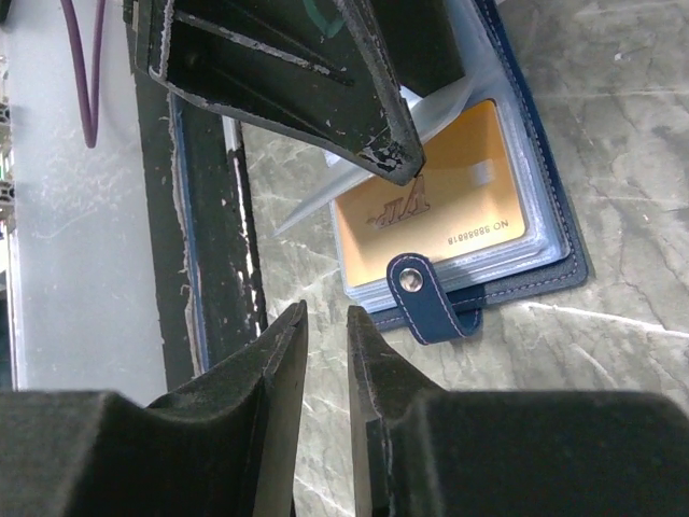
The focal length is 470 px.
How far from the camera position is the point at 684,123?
147mm

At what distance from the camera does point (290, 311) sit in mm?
133

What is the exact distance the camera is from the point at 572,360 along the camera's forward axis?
0.552 feet

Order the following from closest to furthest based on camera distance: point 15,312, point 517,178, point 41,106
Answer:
point 517,178 < point 41,106 < point 15,312

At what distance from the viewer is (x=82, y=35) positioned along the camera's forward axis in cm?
46.9

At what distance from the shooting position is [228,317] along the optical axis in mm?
307

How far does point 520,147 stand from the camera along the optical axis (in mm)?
171

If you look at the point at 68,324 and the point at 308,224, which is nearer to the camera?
the point at 308,224

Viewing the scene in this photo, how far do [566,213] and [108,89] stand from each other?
1.395 ft

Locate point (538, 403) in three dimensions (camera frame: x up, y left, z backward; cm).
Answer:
(-1.0, -1.4, -3.3)

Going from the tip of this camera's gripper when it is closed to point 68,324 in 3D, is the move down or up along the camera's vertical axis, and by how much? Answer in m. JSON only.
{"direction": "down", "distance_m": 0.053}

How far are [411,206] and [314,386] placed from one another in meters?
0.117

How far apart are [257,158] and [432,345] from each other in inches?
6.25

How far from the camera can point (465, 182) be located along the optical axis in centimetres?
18.2

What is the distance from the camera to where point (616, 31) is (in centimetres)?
15.9

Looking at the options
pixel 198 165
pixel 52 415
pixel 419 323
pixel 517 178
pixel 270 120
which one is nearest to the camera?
pixel 52 415

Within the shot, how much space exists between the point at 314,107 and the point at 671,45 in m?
0.118

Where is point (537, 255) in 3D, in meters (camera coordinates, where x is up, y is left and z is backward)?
(0.001, -0.070, -0.169)

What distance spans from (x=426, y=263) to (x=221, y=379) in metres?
0.110

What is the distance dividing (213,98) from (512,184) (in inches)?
4.26

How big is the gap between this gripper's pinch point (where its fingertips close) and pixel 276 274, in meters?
0.132

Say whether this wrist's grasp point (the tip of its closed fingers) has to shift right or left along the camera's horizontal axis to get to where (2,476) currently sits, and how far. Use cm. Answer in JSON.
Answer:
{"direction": "left", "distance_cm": 1.6}

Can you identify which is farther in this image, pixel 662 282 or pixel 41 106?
pixel 41 106

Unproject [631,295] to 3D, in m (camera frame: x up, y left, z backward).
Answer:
(-0.012, -0.096, -0.156)

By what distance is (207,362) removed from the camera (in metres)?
0.321

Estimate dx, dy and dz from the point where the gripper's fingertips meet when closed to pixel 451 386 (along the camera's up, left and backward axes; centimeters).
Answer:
(-3.7, -5.2, -5.1)

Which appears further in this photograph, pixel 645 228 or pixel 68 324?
pixel 68 324
